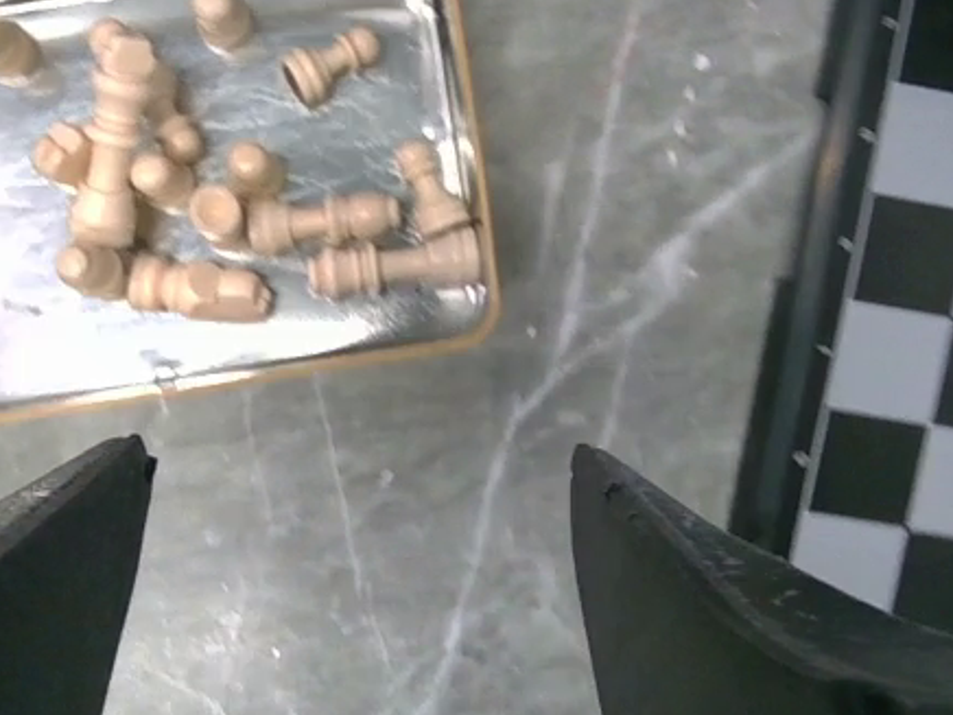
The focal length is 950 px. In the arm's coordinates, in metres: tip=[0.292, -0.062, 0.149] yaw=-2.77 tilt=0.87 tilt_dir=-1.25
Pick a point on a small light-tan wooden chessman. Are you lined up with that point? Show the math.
Small light-tan wooden chessman: at (318, 68)
Spot straight below the gripper: (348, 402)
Error right in the picture ≈ -0.010 m
Error up in the picture ≈ 0.094 m
Picture right, in the arm's axes = (cos(yaw), sin(yaw)) = (cos(-2.77), sin(-2.77)) = (-0.932, -0.363)
Picture up, in the arm's axes = (-sin(yaw), cos(yaw)) = (0.363, -0.932)
Move = error right × picture right + error up × picture up = -0.010 × (-0.932, -0.363) + 0.094 × (0.363, -0.932) = (0.043, -0.084) m
New position = tip + move = (0.292, -0.062) + (0.043, -0.084) = (0.335, -0.146) m
Distance to move = √(0.043² + (-0.084)²) = 0.094 m
Lined up (within 0.02 m)? 0.094 ≥ 0.02, so no
